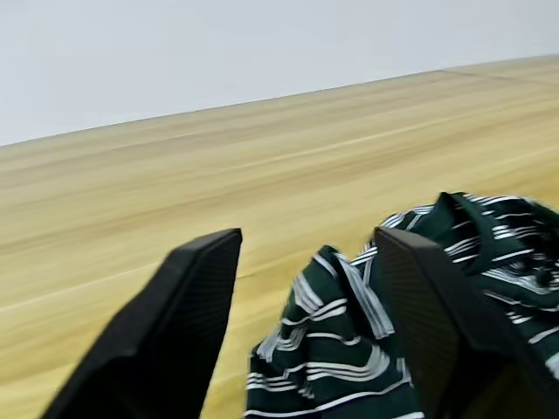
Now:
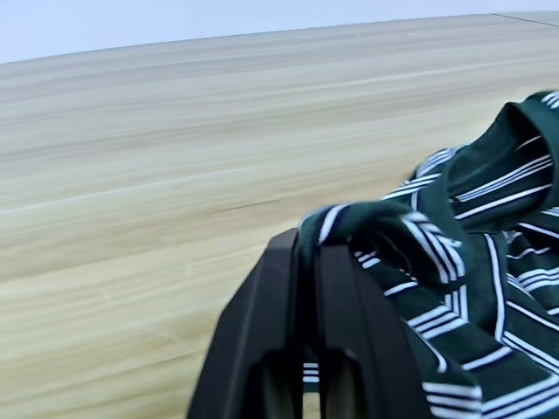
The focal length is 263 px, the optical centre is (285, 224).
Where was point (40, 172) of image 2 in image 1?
[34, 264]
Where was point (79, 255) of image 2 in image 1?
[75, 347]
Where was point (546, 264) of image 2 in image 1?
hidden
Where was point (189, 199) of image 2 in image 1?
hidden
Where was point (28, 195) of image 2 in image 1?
[24, 290]
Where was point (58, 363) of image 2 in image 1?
out of view
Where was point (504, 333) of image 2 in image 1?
hidden
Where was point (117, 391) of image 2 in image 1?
out of view
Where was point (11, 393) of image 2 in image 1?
out of view
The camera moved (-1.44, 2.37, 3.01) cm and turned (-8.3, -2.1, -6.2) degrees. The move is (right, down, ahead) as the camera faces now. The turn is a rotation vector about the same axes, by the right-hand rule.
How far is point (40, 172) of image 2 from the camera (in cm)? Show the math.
Match in image 1: (34, 264)
Lens distortion: small
With the camera's turn undone = (34, 264) rotated by (8.3, 2.1, 6.2) degrees = (52, 199)
Shift in y = 199 - 172 = 27 px
Pixels from centre = 199 - 224 = -25 px
Depth = (focal length * move down - pixels from centre * move ahead) / shift = (263 * 2.37 - (-25) * 3.01) / 27 = (623.31 - (-75.25)) / 27 = 698.56 / 27 = 25.9 cm
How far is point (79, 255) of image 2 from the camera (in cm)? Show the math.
Match in image 1: (75, 347)
Lens distortion: small
With the camera's turn undone = (75, 347) rotated by (8.3, 2.1, 6.2) degrees = (91, 280)
Shift in y = 280 - 255 = 25 px
Pixels from centre = 280 - 224 = 56 px
Depth = (focal length * move down - pixels from centre * move ahead) / shift = (263 * 2.37 - 56 * 3.01) / 25 = (623.31 - 168.56) / 25 = 454.75 / 25 = 18.2 cm
